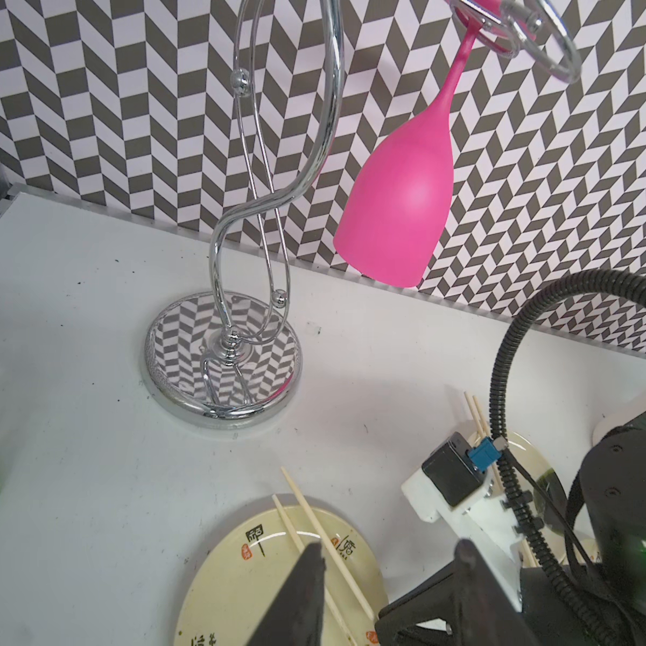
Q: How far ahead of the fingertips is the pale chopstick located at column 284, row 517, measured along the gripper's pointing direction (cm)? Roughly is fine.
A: 15 centimetres
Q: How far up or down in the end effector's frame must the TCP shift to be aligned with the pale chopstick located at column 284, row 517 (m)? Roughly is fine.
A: down: 0.17 metres
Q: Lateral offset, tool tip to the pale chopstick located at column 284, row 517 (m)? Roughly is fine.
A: left: 0.07 metres
